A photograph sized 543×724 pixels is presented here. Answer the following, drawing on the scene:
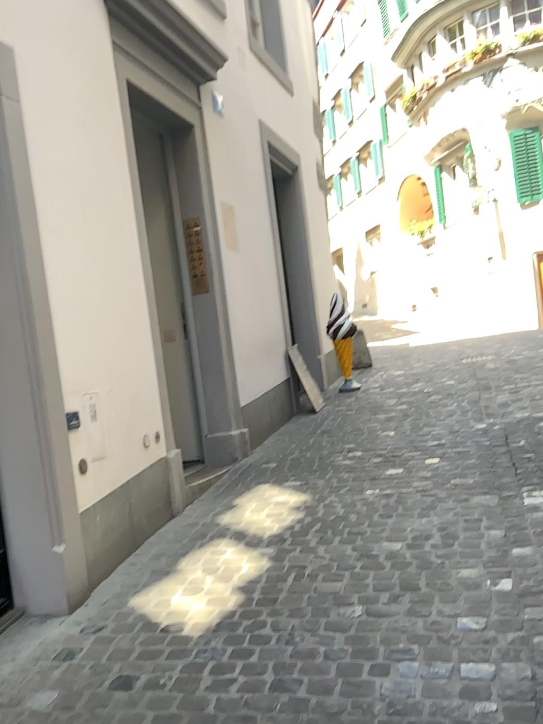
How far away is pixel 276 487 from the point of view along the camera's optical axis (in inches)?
190

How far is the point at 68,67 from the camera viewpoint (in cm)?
393

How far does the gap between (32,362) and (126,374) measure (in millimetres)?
874

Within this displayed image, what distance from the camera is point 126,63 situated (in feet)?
15.5

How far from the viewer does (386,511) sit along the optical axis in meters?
4.10

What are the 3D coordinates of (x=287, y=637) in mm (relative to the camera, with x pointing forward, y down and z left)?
(2819, 939, -57)

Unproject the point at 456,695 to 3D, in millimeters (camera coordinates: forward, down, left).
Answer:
(2326, 938, -521)

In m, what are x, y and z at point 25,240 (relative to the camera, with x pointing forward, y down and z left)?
(3.34, -0.48, 0.98)

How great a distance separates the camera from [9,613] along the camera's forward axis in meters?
3.29

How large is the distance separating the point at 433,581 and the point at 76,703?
1.38 m

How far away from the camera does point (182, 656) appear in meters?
2.76

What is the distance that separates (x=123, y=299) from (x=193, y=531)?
1207 millimetres

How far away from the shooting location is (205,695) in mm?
2487

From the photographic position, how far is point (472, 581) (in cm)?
309

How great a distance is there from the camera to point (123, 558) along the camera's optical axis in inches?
152
